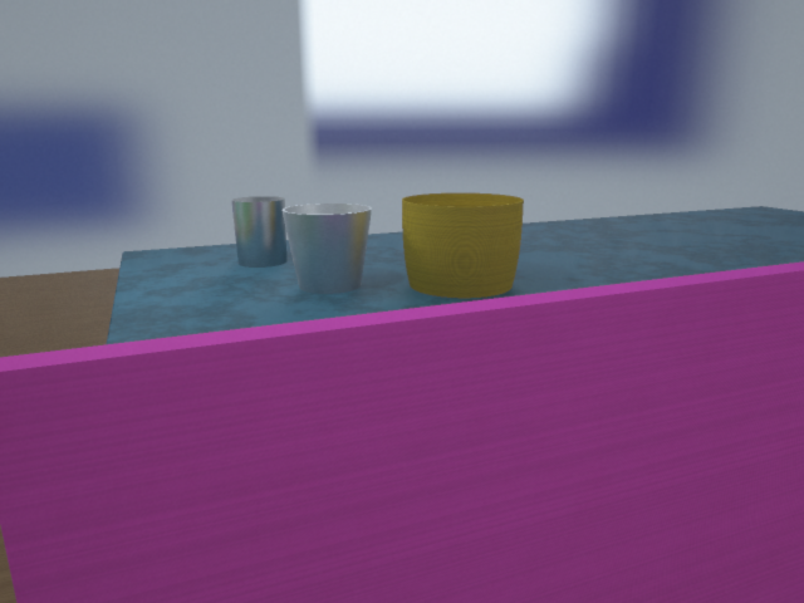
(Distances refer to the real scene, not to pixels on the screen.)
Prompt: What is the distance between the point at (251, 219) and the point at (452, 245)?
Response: ~402 millimeters.

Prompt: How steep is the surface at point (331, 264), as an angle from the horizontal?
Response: ~80°.

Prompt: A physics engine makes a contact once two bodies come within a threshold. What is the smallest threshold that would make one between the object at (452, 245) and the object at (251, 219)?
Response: ~256 millimeters.

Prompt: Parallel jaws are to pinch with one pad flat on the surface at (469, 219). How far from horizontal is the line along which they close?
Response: ~0°.

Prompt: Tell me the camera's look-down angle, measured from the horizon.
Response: ~16°.

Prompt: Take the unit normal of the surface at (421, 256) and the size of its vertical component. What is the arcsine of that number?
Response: ~5°.

